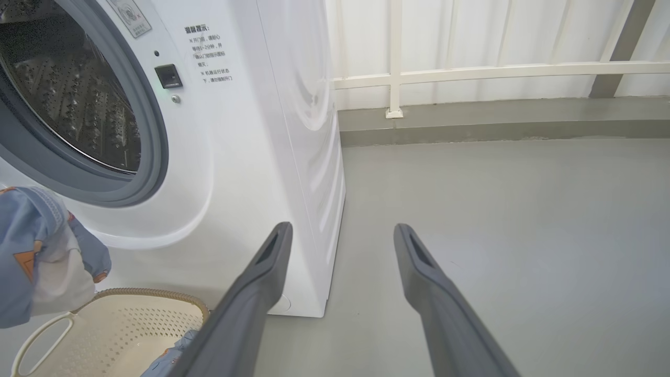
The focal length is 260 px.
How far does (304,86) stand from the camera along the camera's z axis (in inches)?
14.84

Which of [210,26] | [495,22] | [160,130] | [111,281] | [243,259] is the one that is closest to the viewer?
[210,26]

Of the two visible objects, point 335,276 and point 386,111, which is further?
point 386,111

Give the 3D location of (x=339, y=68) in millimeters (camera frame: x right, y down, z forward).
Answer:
(26, -476, 1028)

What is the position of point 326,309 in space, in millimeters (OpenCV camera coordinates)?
(-13, 241, 514)

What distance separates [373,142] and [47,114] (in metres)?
0.902

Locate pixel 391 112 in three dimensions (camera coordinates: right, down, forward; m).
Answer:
(0.237, -0.307, 1.060)

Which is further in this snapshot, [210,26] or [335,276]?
[335,276]

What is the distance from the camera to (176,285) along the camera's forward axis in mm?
470

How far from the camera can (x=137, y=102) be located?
0.272 m

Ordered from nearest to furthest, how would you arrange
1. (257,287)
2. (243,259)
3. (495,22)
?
(257,287) → (243,259) → (495,22)

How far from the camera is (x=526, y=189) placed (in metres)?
0.725

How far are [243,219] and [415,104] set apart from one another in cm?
102.4

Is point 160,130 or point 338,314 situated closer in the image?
point 160,130

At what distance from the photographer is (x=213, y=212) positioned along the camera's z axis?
13.39 inches

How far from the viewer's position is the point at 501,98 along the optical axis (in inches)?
42.20

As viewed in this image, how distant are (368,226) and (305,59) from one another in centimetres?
44.7

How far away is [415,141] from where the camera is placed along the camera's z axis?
1018 mm

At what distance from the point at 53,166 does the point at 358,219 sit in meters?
0.617

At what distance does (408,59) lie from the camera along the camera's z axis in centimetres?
99.0

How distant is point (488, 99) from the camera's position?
3.556 feet

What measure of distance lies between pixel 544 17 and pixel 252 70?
1104 millimetres

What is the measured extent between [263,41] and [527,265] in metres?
0.631
